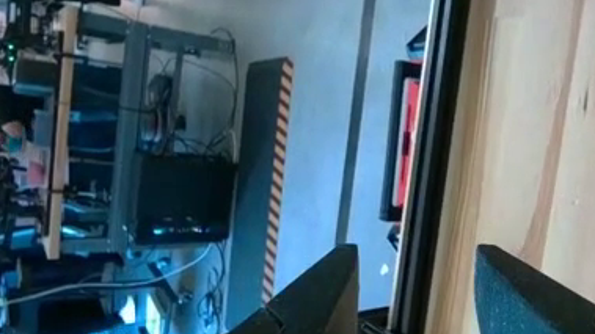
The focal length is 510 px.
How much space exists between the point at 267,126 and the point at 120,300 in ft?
6.494

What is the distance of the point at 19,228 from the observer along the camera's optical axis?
10.807 feet

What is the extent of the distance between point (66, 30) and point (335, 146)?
4.460 ft

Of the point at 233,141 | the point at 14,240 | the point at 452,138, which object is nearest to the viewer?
the point at 452,138

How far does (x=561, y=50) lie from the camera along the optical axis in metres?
0.308

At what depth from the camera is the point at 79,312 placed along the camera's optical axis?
12.093 feet

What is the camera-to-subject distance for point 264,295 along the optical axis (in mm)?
2616

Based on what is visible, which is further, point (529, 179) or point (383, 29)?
point (383, 29)

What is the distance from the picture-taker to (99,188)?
2967 millimetres

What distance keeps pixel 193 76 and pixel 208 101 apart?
17.0cm

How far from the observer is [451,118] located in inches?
15.21

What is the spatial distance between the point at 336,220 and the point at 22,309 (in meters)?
2.183

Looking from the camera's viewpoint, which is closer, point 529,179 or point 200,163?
point 529,179

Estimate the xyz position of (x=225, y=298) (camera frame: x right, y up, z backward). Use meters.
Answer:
(-0.409, -0.771, -3.048)

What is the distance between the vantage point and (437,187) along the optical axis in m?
0.392

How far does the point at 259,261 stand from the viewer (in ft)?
8.808

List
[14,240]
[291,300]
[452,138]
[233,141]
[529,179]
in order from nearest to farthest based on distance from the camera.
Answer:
[291,300] → [529,179] → [452,138] → [233,141] → [14,240]

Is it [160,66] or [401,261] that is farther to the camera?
[160,66]

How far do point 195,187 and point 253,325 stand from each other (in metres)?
2.890

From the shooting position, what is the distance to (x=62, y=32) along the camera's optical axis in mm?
2512

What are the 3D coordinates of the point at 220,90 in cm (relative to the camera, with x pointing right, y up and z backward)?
(-45.1, 46.6, -321.1)

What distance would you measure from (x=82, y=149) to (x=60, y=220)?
0.417 metres

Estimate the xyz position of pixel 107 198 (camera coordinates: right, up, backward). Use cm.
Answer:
(-102.5, -17.5, -297.6)
